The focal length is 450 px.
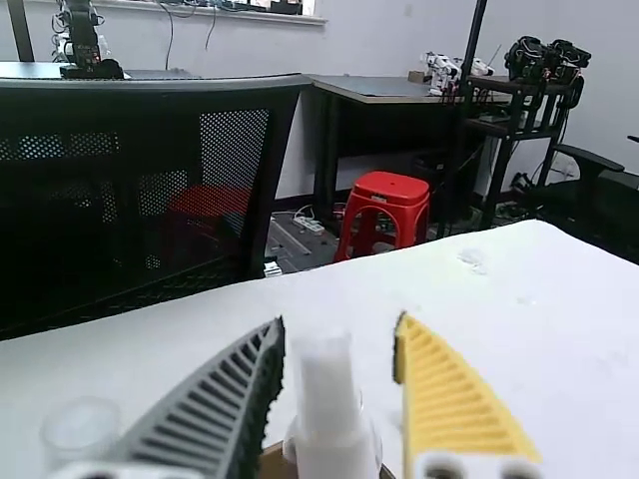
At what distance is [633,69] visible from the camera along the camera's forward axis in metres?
2.144

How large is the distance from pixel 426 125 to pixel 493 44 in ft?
2.190

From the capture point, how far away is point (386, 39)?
91.65 inches

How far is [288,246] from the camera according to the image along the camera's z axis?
2124 millimetres

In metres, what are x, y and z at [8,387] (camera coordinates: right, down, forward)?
(-0.232, 0.109, 0.334)

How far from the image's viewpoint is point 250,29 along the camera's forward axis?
6.574 ft

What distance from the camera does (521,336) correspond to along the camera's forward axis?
422 millimetres

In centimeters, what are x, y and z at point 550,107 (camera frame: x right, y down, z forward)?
(100.2, -58.3, 197.2)

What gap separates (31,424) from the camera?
30.7cm

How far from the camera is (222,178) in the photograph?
0.529m

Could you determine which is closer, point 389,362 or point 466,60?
point 389,362

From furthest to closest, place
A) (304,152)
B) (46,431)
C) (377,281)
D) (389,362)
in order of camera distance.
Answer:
1. (304,152)
2. (377,281)
3. (389,362)
4. (46,431)

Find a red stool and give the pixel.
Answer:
(383, 210)

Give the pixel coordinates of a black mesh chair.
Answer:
[151,180]

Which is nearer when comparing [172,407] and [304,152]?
[172,407]

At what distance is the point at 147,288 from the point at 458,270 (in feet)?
1.230

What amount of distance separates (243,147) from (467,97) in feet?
5.989

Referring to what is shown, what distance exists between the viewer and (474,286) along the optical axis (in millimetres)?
492

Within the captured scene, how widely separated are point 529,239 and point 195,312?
1.444 ft
